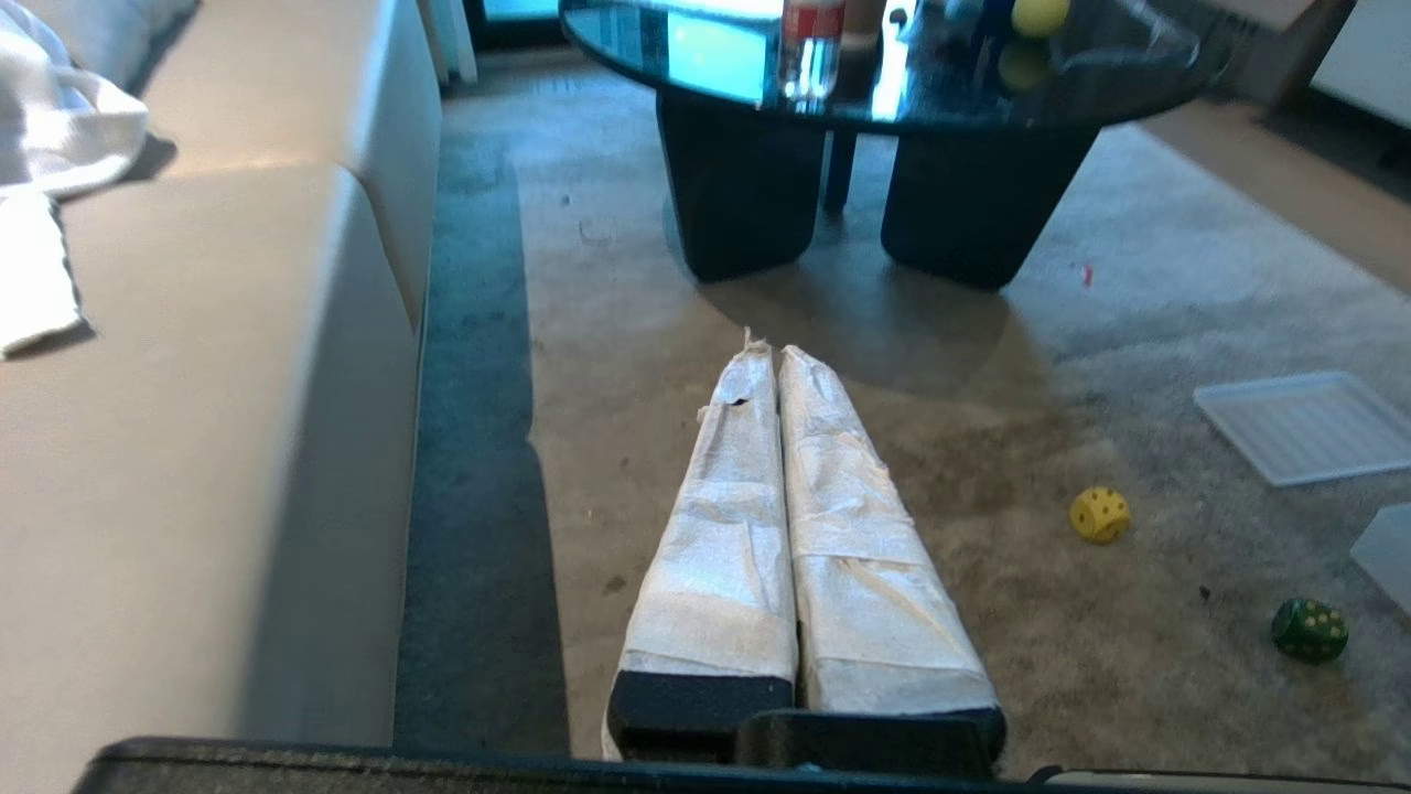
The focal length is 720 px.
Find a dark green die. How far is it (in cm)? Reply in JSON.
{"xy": [1310, 626], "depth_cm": 75.3}
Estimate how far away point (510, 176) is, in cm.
154.4
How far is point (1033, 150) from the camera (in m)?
1.06
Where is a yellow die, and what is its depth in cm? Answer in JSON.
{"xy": [1099, 514], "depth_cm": 86.3}
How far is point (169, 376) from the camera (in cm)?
45.2
